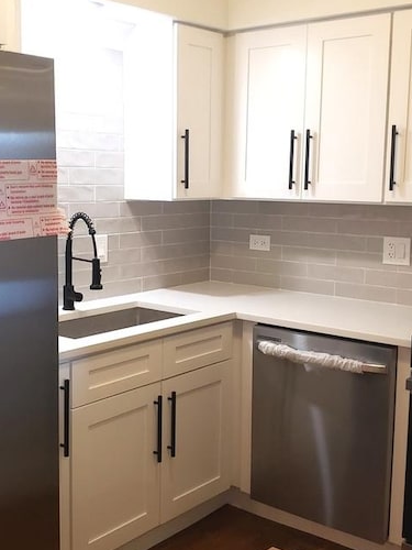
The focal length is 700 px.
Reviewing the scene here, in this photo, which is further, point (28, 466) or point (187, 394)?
point (187, 394)

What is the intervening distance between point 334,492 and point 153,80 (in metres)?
1.85

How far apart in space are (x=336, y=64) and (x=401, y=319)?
107 centimetres

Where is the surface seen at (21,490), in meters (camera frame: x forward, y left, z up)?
(1.86, 0.49, -0.58)

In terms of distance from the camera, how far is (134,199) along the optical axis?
317 cm

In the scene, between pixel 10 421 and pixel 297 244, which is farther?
pixel 297 244

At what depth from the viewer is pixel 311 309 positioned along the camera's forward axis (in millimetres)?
2971

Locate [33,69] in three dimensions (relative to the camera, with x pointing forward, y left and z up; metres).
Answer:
(1.75, 0.44, 0.52)

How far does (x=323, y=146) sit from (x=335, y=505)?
144 cm

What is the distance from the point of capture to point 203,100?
3.12 m

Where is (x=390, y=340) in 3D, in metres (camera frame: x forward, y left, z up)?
(2.53, -0.66, -0.23)

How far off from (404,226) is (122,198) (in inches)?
49.1

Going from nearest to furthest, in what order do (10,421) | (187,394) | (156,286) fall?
(10,421) < (187,394) < (156,286)

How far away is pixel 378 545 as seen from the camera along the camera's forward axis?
2722mm

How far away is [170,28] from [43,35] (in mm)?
541

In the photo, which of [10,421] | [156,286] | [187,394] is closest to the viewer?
[10,421]

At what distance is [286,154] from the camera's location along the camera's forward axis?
306 cm

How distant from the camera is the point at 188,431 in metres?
2.79

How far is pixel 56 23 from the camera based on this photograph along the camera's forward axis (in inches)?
109

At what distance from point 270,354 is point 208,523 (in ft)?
2.62

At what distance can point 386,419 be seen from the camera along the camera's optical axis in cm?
256

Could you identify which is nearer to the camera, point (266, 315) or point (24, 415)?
point (24, 415)

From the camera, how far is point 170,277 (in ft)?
11.4
